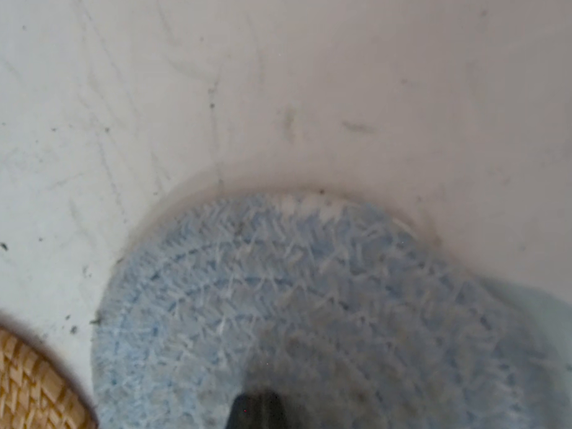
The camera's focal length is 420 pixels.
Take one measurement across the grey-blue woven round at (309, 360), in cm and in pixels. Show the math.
Actual size ≈ 10.9 cm
Endpoints: (91, 360), (558, 360)
Size in pixels = 558 - 91 = 467 px
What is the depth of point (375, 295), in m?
0.084
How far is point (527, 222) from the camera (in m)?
0.077
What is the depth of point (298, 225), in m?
0.087
